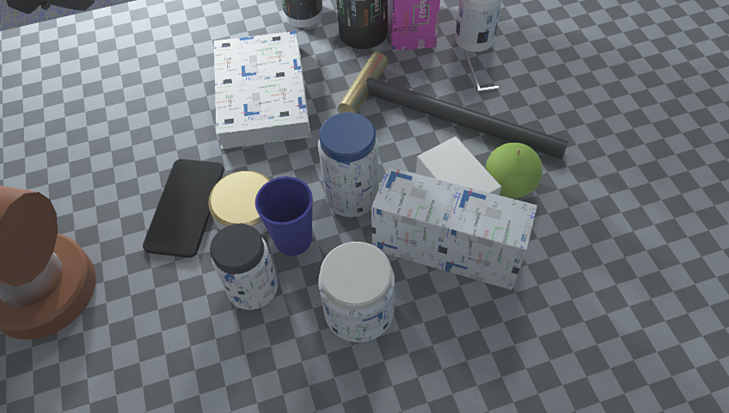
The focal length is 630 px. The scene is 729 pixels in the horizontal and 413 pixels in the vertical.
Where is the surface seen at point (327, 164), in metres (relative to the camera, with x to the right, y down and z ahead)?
(-0.043, -0.048, 0.722)

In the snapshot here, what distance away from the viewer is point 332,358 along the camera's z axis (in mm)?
704

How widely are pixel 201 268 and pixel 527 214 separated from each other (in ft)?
1.28

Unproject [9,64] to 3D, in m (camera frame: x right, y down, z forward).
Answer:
(-0.548, -0.219, 0.976)

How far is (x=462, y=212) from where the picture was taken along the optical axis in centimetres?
69.0

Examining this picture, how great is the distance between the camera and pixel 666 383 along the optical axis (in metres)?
0.68

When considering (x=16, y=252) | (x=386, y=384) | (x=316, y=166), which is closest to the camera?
(x=16, y=252)

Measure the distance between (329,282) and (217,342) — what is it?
0.550 ft

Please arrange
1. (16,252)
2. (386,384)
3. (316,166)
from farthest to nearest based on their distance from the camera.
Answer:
(316,166) → (386,384) → (16,252)

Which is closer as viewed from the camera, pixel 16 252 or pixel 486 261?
pixel 16 252

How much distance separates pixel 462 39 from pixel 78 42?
600 millimetres

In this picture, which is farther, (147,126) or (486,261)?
(147,126)

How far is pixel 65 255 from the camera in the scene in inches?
29.36

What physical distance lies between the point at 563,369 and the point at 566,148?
291mm

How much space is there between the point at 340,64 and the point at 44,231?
0.48 meters

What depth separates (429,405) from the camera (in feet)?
2.21

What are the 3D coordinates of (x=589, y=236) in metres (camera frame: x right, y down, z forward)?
(0.277, 0.037, 0.780)

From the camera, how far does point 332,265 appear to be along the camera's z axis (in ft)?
2.16

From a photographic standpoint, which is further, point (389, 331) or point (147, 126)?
point (147, 126)

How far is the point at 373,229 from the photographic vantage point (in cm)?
73.5

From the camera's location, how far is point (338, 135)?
2.336 ft

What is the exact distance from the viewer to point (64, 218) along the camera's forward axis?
0.82m

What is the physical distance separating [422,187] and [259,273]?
0.20m
